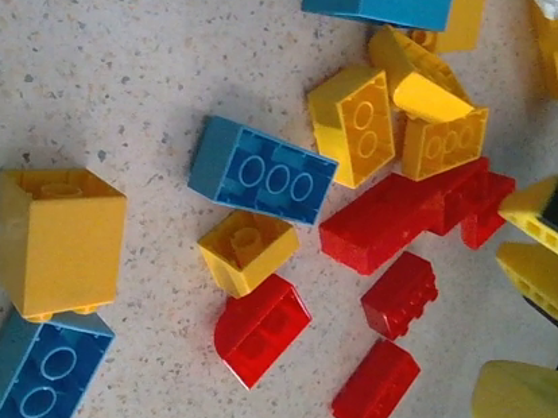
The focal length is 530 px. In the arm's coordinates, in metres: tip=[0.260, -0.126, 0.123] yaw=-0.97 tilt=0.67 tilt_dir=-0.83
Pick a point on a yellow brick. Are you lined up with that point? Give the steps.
Yellow brick: at (59, 240)
Where the gripper would land, going straight down: (42, 225)
Offset right in the picture ≈ 0.004 m
Offset up in the picture ≈ -0.006 m
Picture right, in the arm's axes = (cos(yaw), sin(yaw)) = (cos(-0.97), sin(-0.97)) = (0.565, -0.825)
Picture up, in the arm's axes = (-sin(yaw), cos(yaw)) = (0.825, 0.565)
Move = offset right * picture right + offset up * picture up = 0.004 * (0.565, -0.825) + (-0.006) * (0.825, 0.565) = (-0.003, -0.007) m
New position = tip + move = (0.260, -0.126) + (-0.003, -0.007) = (0.257, -0.133) m
Length of the move = sqrt((-0.003)^2 + (-0.007)^2) = 0.008 m
Lined up (within 0.02 m)? 0.008 < 0.02, so yes
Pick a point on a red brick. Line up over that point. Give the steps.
Red brick: at (263, 329)
Where the gripper would land, going straight down: (42, 225)
Offset right in the picture ≈ 0.101 m
Offset up in the picture ≈ -0.088 m
Picture right, in the arm's axes = (cos(yaw), sin(yaw)) = (cos(-0.97), sin(-0.97)) = (0.565, -0.825)
Picture up, in the arm's axes = (-sin(yaw), cos(yaw)) = (0.825, 0.565)
Move = offset right * picture right + offset up * picture up = 0.101 * (0.565, -0.825) + (-0.088) * (0.825, 0.565) = (-0.016, -0.133) m
New position = tip + move = (0.260, -0.126) + (-0.016, -0.133) = (0.244, -0.259) m
Length of the move = sqrt((-0.016)^2 + (-0.133)^2) = 0.134 m
Lined up to begin with (within 0.02 m)? 0.134 >= 0.02, so no
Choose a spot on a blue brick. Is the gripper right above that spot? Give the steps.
Blue brick: at (30, 399)
Where the gripper would land, going straight down: (42, 225)
Offset right in the picture ≈ -0.008 m
Offset up in the picture ≈ -0.072 m
Picture right, in the arm's axes = (cos(yaw), sin(yaw)) = (cos(-0.97), sin(-0.97)) = (0.565, -0.825)
Picture up, in the arm's axes = (-sin(yaw), cos(yaw)) = (0.825, 0.565)
Move = offset right * picture right + offset up * picture up = -0.008 * (0.565, -0.825) + (-0.072) * (0.825, 0.565) = (-0.064, -0.034) m
New position = tip + move = (0.260, -0.126) + (-0.064, -0.034) = (0.196, -0.160) m
Length of the move = sqrt((-0.064)^2 + (-0.034)^2) = 0.072 m
Lined up (within 0.02 m)? 0.072 >= 0.02, so no
